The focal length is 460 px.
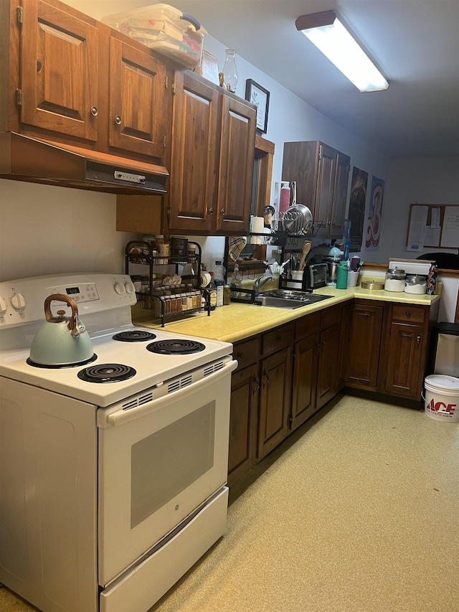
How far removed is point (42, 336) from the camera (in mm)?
1585

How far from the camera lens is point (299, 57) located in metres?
3.15

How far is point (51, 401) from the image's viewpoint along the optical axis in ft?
4.76

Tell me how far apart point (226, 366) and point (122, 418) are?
25.5 inches

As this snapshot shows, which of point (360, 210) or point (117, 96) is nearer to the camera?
point (117, 96)

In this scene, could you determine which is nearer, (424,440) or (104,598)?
(104,598)

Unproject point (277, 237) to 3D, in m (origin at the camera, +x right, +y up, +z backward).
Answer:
(0.35, 0.51, -3.38)

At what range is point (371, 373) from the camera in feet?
12.6

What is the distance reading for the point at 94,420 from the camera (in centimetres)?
136

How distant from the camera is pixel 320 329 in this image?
10.7 feet

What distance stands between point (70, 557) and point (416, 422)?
2792 mm

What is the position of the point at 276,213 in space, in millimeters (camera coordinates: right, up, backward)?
(379, 746, -3699)

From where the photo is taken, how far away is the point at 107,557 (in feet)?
4.69

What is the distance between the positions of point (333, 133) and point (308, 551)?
164 inches

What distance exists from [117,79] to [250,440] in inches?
70.3

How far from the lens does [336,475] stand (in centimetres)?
269

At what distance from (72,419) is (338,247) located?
3942mm

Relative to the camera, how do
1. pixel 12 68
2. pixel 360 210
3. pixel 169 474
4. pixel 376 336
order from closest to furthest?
pixel 12 68
pixel 169 474
pixel 376 336
pixel 360 210

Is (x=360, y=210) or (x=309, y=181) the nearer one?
(x=309, y=181)

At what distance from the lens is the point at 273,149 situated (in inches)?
144

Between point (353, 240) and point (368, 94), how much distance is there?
6.89 ft

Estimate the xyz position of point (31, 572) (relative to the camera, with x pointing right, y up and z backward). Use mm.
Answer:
(-704, -947, -1630)

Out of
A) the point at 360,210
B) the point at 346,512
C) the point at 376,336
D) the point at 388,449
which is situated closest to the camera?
the point at 346,512
